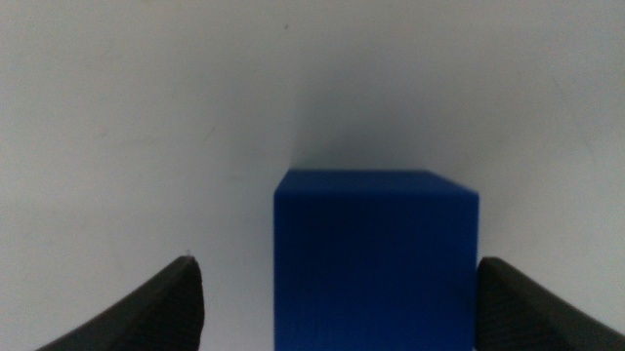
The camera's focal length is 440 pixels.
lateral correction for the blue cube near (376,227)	Right.
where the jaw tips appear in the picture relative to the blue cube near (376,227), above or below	Below.
